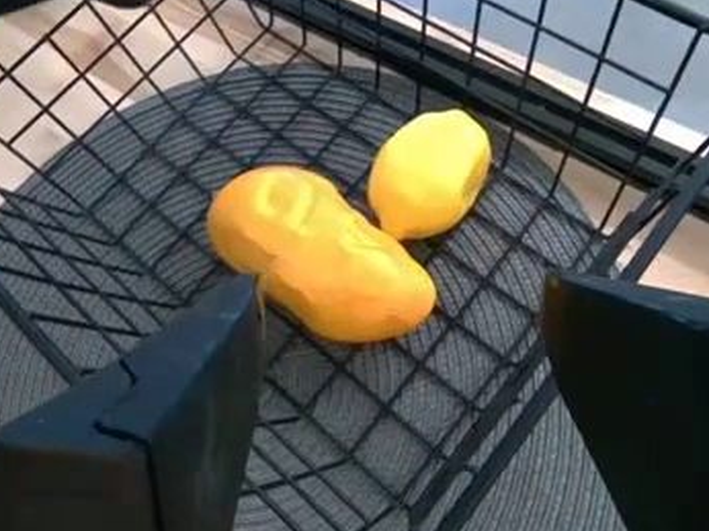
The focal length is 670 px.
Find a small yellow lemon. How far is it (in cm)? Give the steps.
Pixel: (429, 169)
Opposite edges: (380, 223), (480, 123)
Apparent size = √((480 - 380)² + (223 - 123)²) = 141 px
Real size ≈ 6.8 cm
Distance = focal length × real size / apparent size = 670 × 6.8 / 141 = 32.3 cm
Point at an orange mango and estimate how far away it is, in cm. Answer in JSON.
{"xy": [316, 255], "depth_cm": 29.2}
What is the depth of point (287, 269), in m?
0.293
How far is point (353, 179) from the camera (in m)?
0.363
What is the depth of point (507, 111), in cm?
35.9
